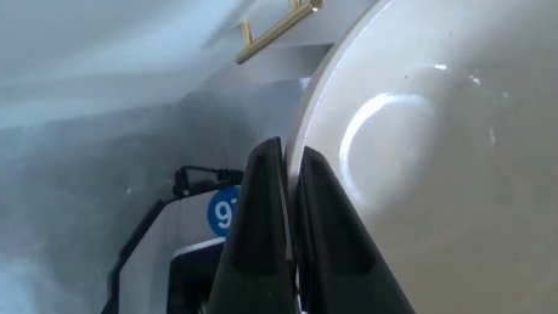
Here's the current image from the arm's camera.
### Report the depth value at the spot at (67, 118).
789 millimetres

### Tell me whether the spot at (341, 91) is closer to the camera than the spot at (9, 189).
yes

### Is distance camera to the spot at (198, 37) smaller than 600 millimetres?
yes

